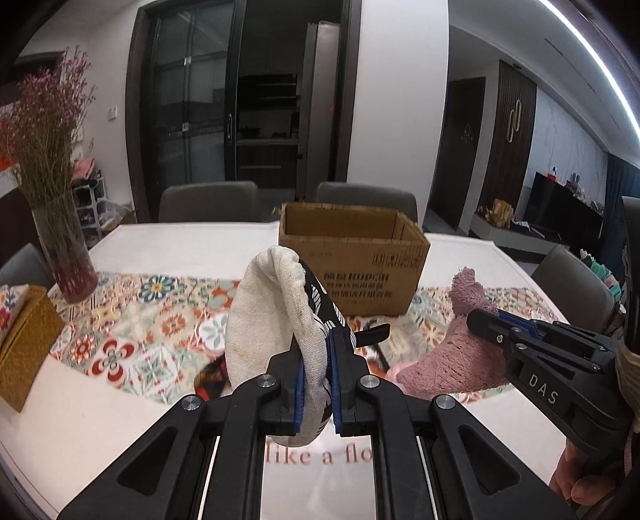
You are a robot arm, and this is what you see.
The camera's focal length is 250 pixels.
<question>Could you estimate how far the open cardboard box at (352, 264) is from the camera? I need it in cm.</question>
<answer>Approximately 36.0 cm</answer>
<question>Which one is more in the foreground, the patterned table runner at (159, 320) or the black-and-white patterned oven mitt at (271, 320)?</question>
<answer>The black-and-white patterned oven mitt</answer>
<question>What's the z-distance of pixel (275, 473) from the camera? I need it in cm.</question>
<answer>Approximately 20.5 cm</answer>
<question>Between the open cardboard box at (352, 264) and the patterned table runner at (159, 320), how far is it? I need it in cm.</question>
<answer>Approximately 35.3 cm</answer>
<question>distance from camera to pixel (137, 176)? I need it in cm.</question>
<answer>Approximately 136.8 cm</answer>
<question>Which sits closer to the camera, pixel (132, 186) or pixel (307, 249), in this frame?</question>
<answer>Pixel (307, 249)</answer>
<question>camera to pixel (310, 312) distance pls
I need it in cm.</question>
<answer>Approximately 10.1 cm</answer>
